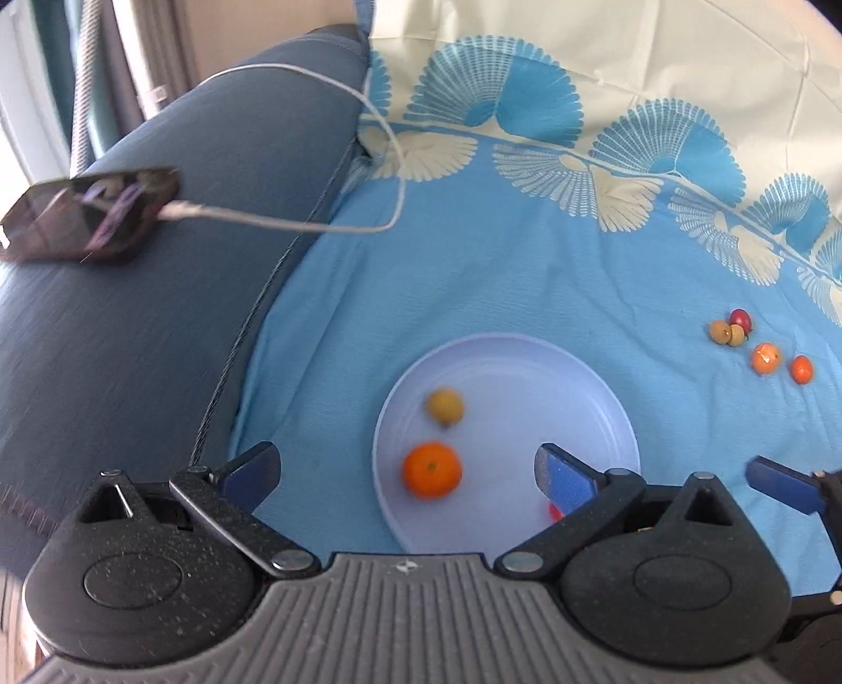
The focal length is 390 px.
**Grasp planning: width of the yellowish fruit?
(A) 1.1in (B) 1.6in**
A

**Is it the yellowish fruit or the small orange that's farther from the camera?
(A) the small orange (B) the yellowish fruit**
B

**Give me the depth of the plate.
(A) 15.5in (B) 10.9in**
B

